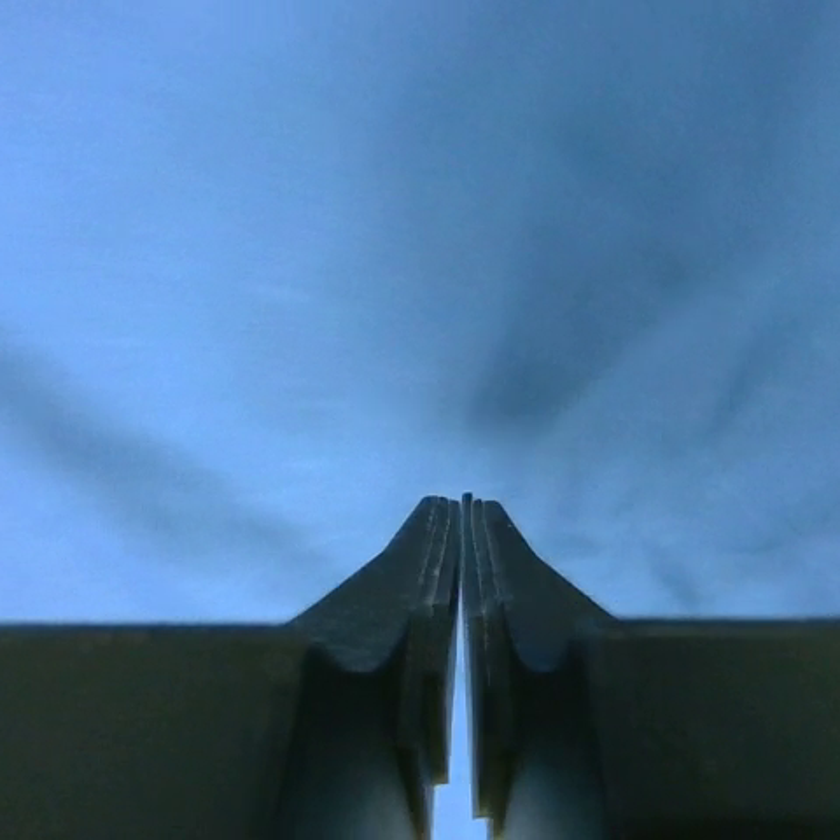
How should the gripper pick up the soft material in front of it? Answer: Pinch a raised fold gently.
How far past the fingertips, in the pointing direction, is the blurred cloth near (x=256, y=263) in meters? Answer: 0.03
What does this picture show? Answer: A dark two-fingered gripper with its fingertips nearly touching, seen against a blurry, wrinkled blue surface that looks like cloth.
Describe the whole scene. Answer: A soft, wrinkled blue surface that looks like fabric fills most of the view, with darker shadowed folds on the left and right. A dark gripper comes in from the bottom, its two fingers almost closed. No other objects are clearly visible.
